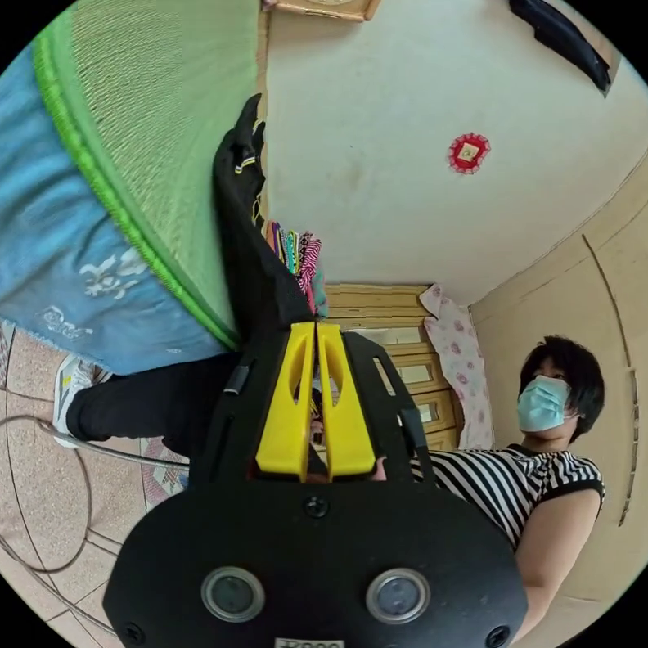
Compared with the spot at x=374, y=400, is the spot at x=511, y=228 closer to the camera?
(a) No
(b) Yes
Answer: (a)
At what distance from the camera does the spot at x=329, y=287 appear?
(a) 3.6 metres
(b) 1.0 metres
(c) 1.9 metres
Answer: (c)
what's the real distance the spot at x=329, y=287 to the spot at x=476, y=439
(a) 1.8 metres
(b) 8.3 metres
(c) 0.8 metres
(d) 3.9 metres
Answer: (a)
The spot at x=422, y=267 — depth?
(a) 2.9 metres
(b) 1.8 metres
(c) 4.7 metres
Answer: (b)
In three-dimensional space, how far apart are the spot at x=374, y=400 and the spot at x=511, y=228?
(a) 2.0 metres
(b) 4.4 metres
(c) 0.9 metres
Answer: (a)
